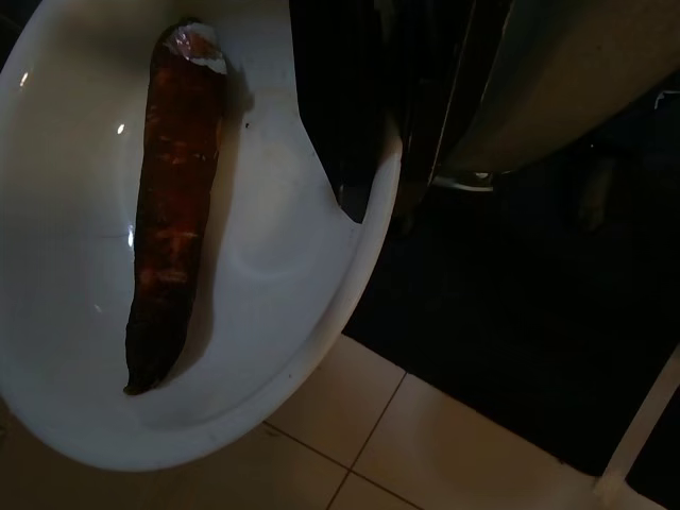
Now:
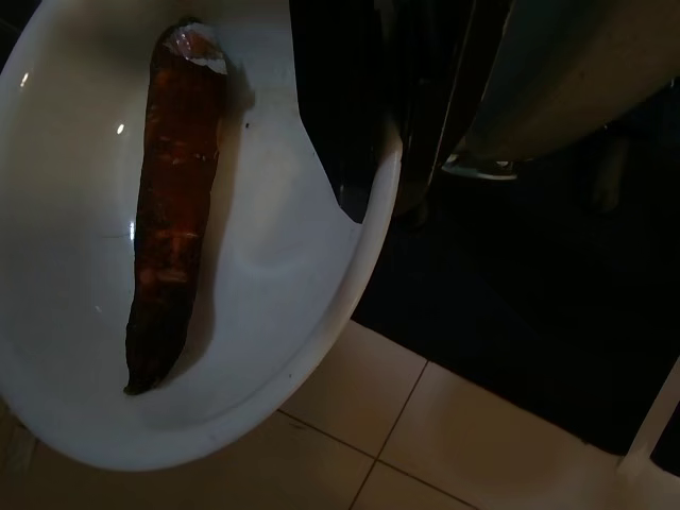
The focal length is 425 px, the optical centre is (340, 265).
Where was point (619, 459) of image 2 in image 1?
[595, 480]
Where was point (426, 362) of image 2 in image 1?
[404, 374]
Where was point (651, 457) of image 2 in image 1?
[626, 479]
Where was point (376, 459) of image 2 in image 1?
[350, 470]
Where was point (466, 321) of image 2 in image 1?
[447, 333]
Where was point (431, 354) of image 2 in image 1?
[410, 366]
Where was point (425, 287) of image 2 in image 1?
[407, 297]
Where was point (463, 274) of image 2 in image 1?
[446, 286]
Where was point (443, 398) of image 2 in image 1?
[420, 411]
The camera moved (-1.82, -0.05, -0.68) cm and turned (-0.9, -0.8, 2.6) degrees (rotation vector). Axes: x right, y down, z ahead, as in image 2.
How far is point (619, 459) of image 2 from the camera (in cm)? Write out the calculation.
Match in image 1: (595, 480)
Lens distortion: small
Without the rotation = (595, 480) rotated by (0.9, 0.8, -2.6) degrees = (611, 462)
Shift in x = 611 - 619 = -8 px, too small to triangulate
Estimated depth ≈ 66.5 cm
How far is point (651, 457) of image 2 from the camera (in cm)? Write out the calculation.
Match in image 1: (626, 479)
Lens distortion: small
Without the rotation = (626, 479) rotated by (0.9, 0.8, -2.6) degrees = (642, 459)
Shift in x = 642 - 651 = -9 px, too small to triangulate
Estimated depth ≈ 66.2 cm
